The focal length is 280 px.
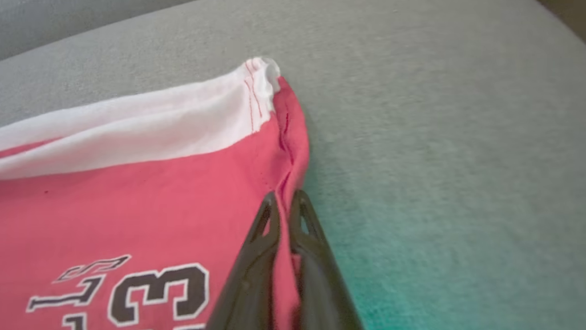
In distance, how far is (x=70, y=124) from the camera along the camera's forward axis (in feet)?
0.542

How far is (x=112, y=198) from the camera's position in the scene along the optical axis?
0.148 meters

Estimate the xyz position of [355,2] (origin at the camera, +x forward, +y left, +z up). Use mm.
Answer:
(219, -47, 123)

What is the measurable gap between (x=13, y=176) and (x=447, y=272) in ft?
0.776

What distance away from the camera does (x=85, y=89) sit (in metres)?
0.191

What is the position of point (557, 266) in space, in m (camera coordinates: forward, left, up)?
(0.112, -0.107, -0.041)

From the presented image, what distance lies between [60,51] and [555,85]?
36.0 centimetres

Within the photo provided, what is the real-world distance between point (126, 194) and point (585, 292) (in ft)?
0.696

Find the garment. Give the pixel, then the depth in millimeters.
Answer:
(87, 200), 148 millimeters

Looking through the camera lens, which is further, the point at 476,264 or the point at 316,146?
the point at 316,146

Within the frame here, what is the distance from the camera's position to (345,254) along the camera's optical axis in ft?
0.390

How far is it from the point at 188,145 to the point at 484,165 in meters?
0.153

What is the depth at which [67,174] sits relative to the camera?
0.158 metres

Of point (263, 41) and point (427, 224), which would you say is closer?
point (427, 224)

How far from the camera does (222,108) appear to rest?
16.0 cm

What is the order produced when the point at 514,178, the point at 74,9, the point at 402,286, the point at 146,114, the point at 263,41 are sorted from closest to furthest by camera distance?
the point at 402,286 → the point at 514,178 → the point at 146,114 → the point at 263,41 → the point at 74,9

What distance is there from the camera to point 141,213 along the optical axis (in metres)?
0.137

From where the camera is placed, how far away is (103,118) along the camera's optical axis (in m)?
0.165
